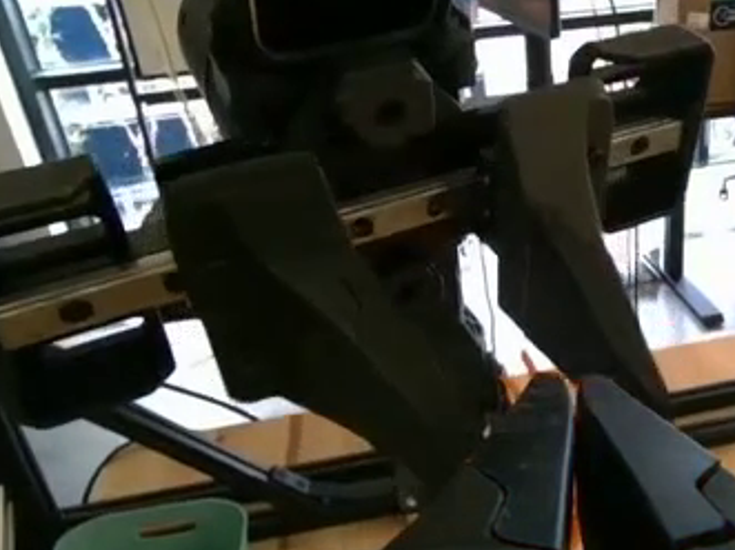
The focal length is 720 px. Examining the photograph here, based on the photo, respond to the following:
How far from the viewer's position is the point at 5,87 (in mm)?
3400

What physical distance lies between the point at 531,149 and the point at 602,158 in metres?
0.026

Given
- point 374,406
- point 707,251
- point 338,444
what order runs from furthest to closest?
point 707,251 > point 338,444 > point 374,406

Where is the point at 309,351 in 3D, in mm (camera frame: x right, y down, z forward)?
(-11, 15, 146)

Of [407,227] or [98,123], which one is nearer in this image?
[407,227]

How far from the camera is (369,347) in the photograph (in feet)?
0.428

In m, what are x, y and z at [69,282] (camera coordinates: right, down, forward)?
(-0.059, 0.002, 0.160)

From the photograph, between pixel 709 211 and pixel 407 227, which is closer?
pixel 407 227

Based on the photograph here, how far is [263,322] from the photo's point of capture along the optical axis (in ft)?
0.497

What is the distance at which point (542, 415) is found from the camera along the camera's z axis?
8.6 centimetres

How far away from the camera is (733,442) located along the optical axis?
648 mm

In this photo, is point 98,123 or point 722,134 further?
point 98,123

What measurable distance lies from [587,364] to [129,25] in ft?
10.521

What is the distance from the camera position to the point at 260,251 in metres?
0.140

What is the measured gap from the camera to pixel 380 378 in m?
0.128

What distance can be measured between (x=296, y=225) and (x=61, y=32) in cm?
375.0

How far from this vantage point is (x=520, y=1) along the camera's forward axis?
3.540 feet

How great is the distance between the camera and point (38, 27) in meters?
3.484

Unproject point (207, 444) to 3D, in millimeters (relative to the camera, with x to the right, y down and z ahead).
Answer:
(-128, 141, 632)

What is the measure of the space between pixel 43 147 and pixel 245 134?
3.729 meters

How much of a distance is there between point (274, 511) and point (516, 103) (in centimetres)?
58.2

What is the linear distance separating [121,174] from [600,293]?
3.771 m

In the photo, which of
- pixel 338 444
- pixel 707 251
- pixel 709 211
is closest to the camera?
pixel 338 444
